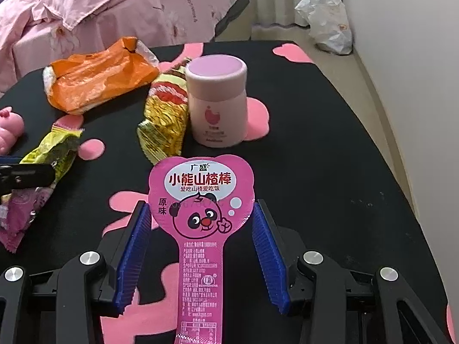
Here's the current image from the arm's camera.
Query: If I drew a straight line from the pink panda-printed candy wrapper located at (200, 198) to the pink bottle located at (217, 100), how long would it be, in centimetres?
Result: about 10.3 cm
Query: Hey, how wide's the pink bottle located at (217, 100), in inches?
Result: about 1.8 in
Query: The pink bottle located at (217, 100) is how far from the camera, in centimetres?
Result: about 20.3 cm
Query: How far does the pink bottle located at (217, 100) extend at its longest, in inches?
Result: about 3.1 in
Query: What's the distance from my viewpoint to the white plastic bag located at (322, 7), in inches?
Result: about 54.0 in
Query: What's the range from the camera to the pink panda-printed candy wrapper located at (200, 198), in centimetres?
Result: about 11.9 cm
